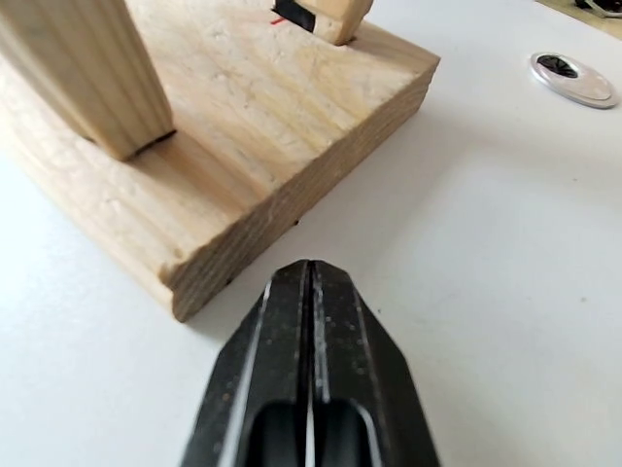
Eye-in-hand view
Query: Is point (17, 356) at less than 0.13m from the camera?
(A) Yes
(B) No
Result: A
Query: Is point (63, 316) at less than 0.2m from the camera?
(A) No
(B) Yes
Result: B
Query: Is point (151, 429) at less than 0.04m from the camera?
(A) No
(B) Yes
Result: A
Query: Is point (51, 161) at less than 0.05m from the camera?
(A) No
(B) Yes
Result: A
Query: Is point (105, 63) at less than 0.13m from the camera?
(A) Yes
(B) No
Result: A
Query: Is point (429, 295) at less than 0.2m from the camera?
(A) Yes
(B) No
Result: A
